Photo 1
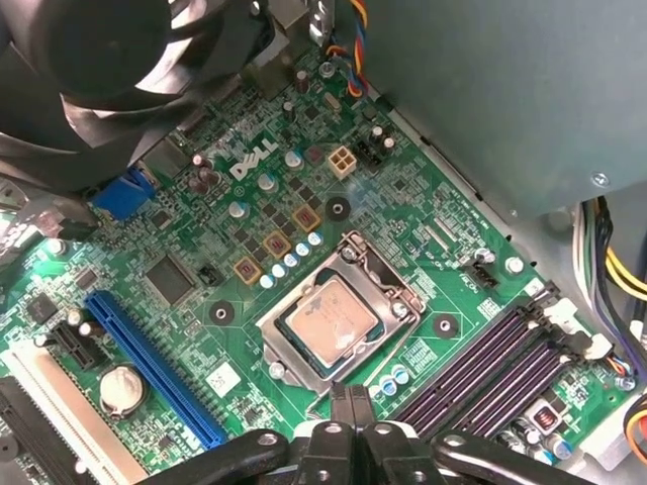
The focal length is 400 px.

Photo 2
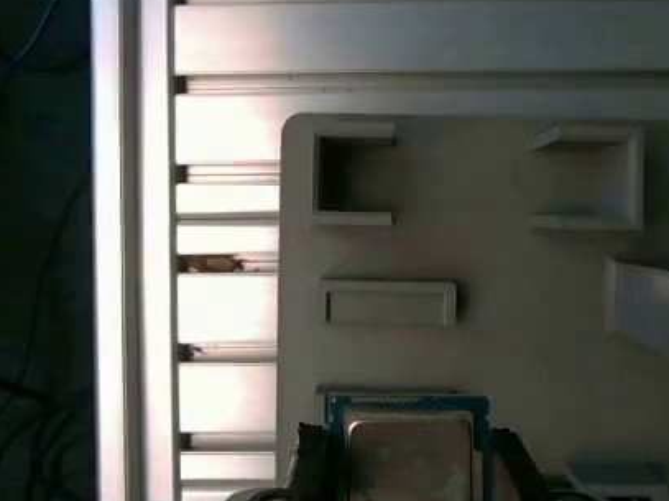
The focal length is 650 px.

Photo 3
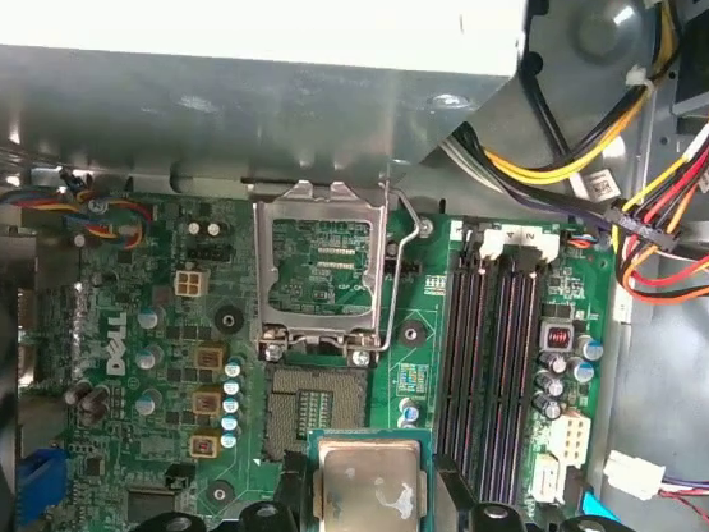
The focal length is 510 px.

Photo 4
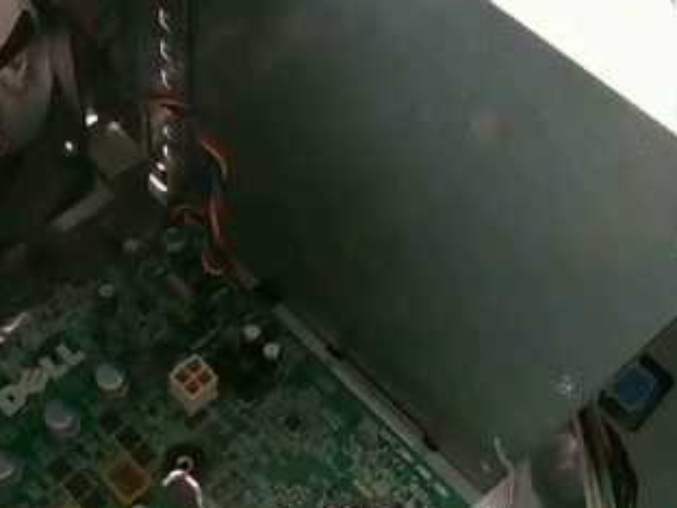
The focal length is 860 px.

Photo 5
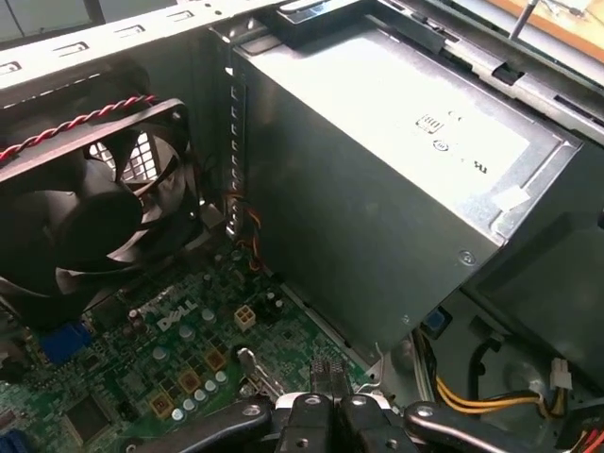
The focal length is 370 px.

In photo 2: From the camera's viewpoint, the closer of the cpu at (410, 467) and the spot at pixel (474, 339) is the cpu at (410, 467).
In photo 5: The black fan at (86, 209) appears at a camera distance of 15 cm.
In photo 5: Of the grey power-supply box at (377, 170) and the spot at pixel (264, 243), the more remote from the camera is the spot at pixel (264, 243).
